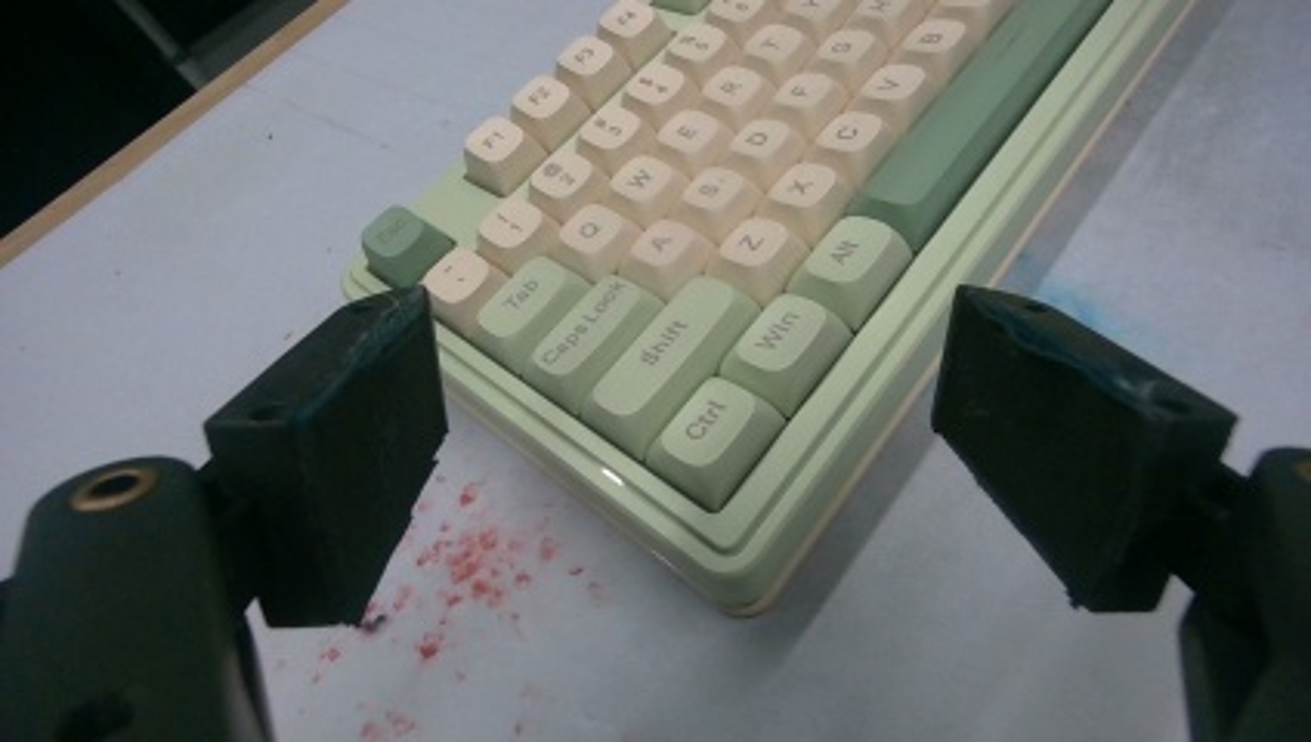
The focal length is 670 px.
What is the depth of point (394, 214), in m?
0.18
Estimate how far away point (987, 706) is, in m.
0.11
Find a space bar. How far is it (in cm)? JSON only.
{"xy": [907, 196], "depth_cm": 14.2}
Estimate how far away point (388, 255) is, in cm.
17.0
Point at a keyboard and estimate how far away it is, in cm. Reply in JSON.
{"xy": [694, 239], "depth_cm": 15.1}
